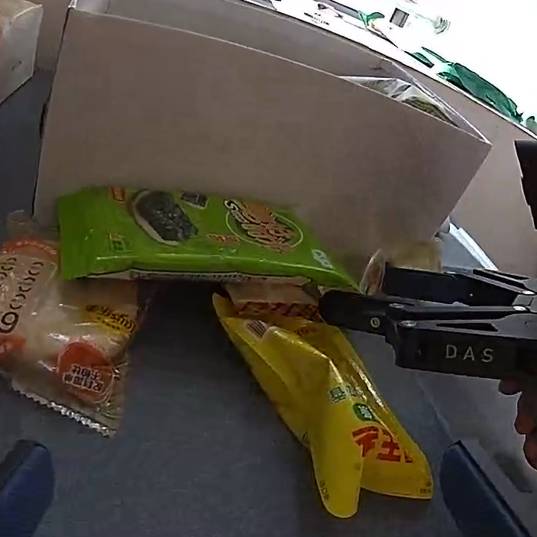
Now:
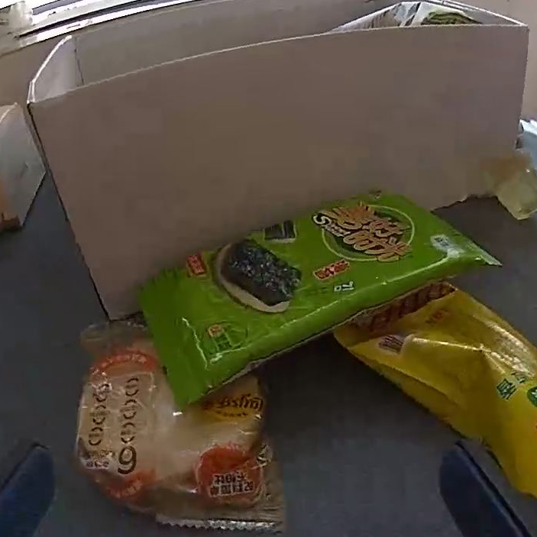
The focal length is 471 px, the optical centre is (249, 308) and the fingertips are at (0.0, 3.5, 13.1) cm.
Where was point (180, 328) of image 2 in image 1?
[85, 232]
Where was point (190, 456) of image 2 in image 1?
[60, 340]
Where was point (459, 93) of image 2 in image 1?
[406, 170]
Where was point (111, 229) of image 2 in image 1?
[79, 141]
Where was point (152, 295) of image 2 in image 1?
[71, 203]
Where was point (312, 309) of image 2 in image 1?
[195, 253]
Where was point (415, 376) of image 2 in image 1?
[266, 360]
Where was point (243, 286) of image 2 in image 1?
[148, 220]
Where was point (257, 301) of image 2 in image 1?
[155, 233]
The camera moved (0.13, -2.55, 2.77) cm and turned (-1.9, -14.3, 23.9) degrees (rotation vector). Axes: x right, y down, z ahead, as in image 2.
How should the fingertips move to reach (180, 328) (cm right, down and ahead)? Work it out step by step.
Same point in image 1: (85, 232)
Lens distortion: small
Corrected for the turn = (85, 232) rotated by (1.9, 14.3, -23.9) degrees = (187, 267)
Disparity in y = 267 - 328 = -61 px
Pixels from centre = 267 - 308 = -41 px
Depth = (focal length * move down - pixels from centre * move ahead) / disparity = (471 * (-2.55) - (-41) * 2.77) / (-61) = (-1201.05 - (-113.57)) / (-61) = -1087.48 / (-61) = 17.8 cm
Right of the camera = (x - centre x) * depth / focal length = (180 - 249) * 17.8 / 471 = -2.6 cm
Down from the camera = (y - centre y) * depth / focal length = (328 - 308) * 17.8 / 471 = 0.8 cm
Offset = (right, down, depth) - fingertips = (-2.6, 0.8, 17.8) - (0.0, 3.5, 13.1) = (-2.6, -2.7, 4.7) cm
Between the fingers? no
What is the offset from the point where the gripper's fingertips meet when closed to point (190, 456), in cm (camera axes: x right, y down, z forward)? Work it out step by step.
Same point in image 1: (60, 340)
Lens distortion: large, but it mostly cancels out here
Corrected for the turn = (60, 340) rotated by (1.9, 14.3, -23.9) degrees = (207, 369)
Disparity in y = 369 - 456 = -87 px
Pixels from centre = 369 - 308 = 61 px
Depth = (focal length * move down - pixels from centre * move ahead) / disparity = (471 * (-2.55) - 61 * 2.77) / (-87) = (-1201.05 - 168.97) / (-87) = -1370.02 / (-87) = 15.7 cm
Right of the camera ≈ -2.1 cm
Down from the camera ≈ 5.1 cm
Offset = (right, down, depth) - fingertips = (-2.1, 5.1, 15.7) - (0.0, 3.5, 13.1) = (-2.1, 1.6, 2.6) cm
Between the fingers? no
